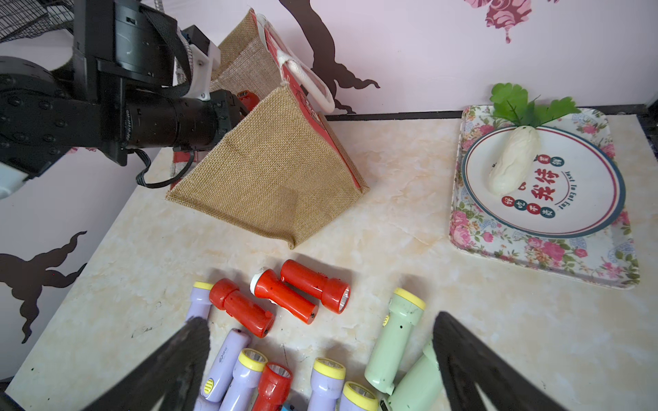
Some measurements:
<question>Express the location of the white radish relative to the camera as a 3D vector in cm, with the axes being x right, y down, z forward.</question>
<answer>[30.0, -3.7, 36.2]</answer>
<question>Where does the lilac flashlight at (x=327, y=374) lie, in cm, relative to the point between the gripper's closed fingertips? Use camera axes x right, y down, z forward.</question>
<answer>[0.9, 17.0, 21.3]</answer>
